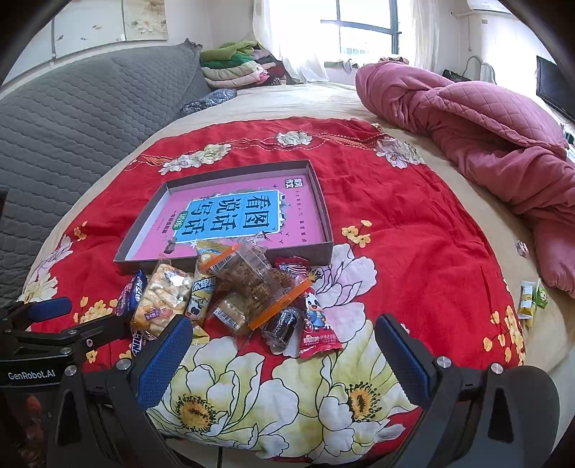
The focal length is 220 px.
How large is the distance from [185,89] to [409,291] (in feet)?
5.394

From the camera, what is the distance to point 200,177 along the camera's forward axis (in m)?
0.400

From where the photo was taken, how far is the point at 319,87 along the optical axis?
122.8 centimetres

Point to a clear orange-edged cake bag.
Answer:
(252, 277)

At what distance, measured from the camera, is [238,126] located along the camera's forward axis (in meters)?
0.626

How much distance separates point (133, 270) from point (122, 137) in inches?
33.08

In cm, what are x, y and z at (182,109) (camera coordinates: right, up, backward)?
(-62.7, 86.8, -104.2)

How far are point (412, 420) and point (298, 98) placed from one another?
1.236 m

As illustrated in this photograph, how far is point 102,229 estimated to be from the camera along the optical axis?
1.110 ft

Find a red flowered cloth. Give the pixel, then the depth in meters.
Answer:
[413,223], 0.305 meters

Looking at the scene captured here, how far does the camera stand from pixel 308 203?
335 millimetres

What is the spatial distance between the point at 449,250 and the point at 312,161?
311 millimetres

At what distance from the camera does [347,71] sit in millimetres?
1963

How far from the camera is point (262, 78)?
4.733ft

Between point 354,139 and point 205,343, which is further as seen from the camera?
point 354,139

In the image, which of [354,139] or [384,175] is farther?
[354,139]

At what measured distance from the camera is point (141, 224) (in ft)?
1.049

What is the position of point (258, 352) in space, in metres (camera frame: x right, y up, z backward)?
(-0.025, -0.094, -0.190)

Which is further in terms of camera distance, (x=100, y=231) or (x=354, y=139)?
(x=354, y=139)
